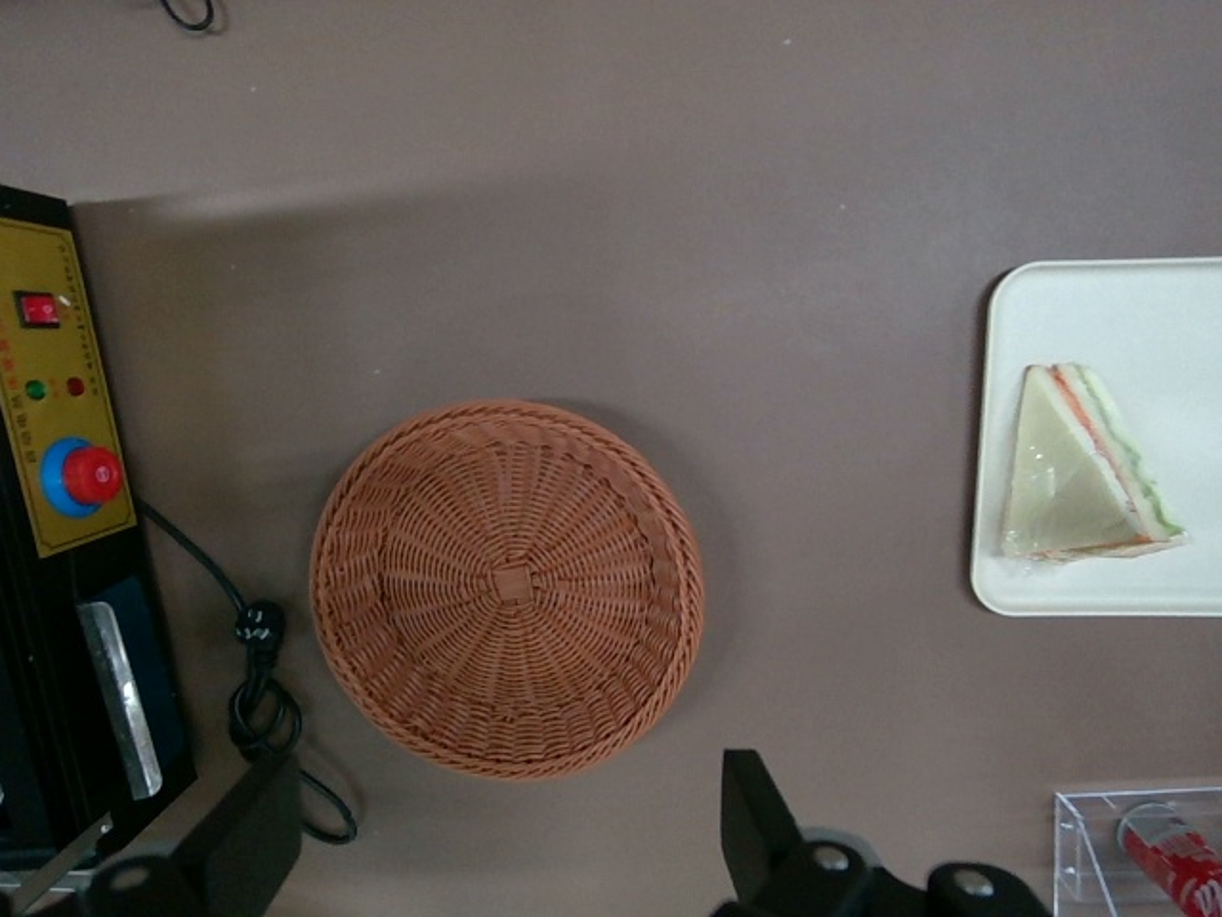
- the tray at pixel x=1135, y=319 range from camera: 53.5 cm
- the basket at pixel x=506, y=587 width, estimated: 29.0 cm
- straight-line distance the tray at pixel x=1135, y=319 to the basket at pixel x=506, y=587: 50.9 cm
